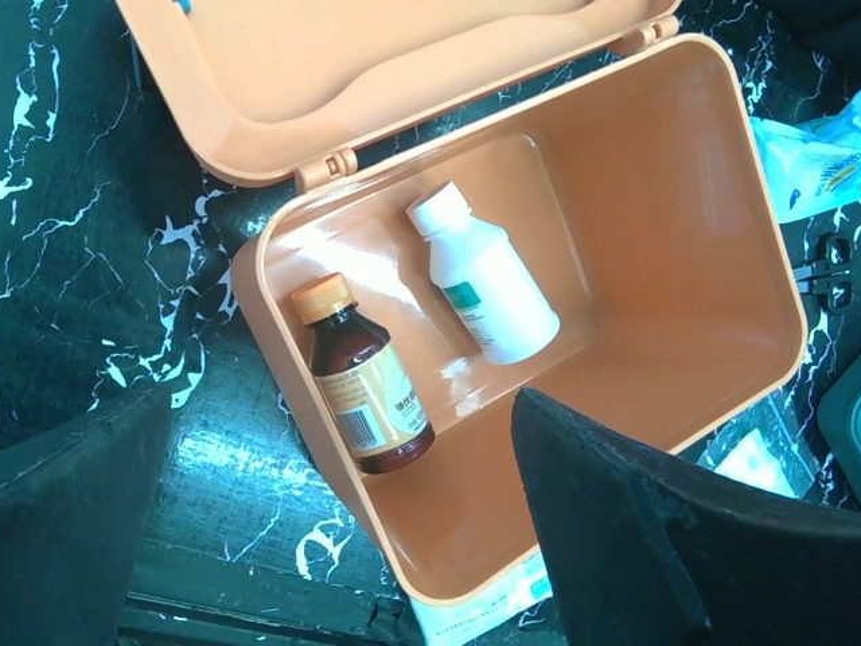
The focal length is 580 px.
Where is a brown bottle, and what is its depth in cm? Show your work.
Pixel: (355, 364)
Endpoints: (316, 282), (403, 466)
Span in pixels = sqrt((403 - 316)^2 + (466 - 282)^2) = 204 px
Physical span: about 10.0 cm
Depth = focal length * physical span / span in pixels = 580 * 10.0 / 204 = 28.4 cm
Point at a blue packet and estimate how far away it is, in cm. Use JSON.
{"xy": [830, 158], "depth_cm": 38.0}
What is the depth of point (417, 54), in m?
0.217
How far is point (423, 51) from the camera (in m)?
0.217
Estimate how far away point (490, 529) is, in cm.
24.2
